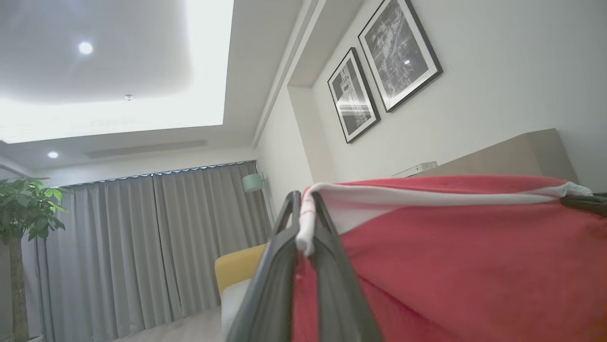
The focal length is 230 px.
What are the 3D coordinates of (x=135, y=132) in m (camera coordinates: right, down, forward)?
(-2.043, -0.587, 2.782)

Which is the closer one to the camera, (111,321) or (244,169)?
(111,321)

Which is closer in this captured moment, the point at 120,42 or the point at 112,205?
the point at 120,42

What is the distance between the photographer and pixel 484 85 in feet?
3.375

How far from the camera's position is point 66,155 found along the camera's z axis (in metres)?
2.814

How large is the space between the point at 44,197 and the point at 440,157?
12.164 ft

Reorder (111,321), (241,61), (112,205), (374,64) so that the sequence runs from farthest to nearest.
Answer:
(112,205) → (111,321) → (241,61) → (374,64)

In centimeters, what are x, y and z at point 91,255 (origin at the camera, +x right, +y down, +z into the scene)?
(-272.6, 96.8, 287.6)

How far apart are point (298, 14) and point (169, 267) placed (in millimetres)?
3394

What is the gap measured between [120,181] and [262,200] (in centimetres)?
207.1

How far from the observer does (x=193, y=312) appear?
3121 mm

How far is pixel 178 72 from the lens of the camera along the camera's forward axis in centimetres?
217.2

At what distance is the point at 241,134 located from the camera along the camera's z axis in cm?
354.8

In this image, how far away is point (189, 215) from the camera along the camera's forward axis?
3444 mm

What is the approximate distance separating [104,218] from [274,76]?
9.596ft

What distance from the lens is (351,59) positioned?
1757 mm

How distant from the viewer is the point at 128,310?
2.856m

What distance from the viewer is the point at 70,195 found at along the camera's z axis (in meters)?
2.962

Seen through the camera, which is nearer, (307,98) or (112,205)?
(307,98)

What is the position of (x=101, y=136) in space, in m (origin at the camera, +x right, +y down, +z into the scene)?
(-2.377, -0.521, 2.650)

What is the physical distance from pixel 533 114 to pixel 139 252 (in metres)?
4.026

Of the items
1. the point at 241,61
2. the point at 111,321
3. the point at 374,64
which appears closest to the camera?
the point at 374,64

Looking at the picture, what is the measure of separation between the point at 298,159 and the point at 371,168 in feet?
2.665
